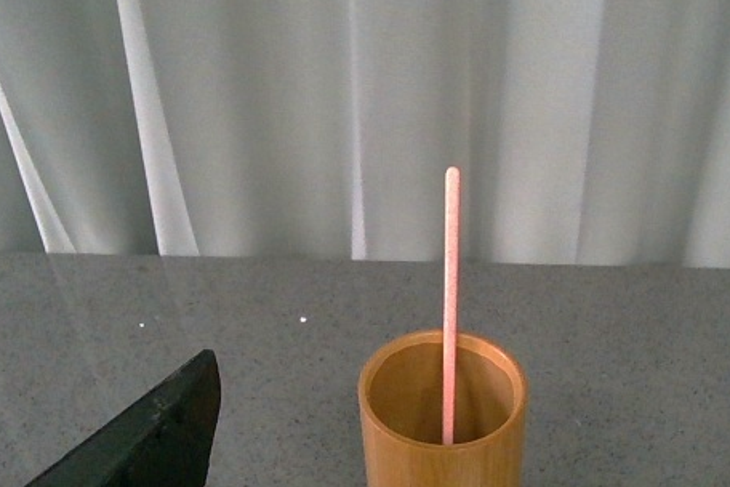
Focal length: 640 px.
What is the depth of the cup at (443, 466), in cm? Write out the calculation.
Actual span ≈ 7.5 cm
Endpoints: (365, 466), (519, 466)
Span in the image = 519 - 365 = 154 px
Depth = focal length * actual span / span in the image = 640 * 7.5 / 154 = 31.2 cm
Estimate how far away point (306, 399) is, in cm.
48.7
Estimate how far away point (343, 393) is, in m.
0.49
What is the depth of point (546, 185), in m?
0.60
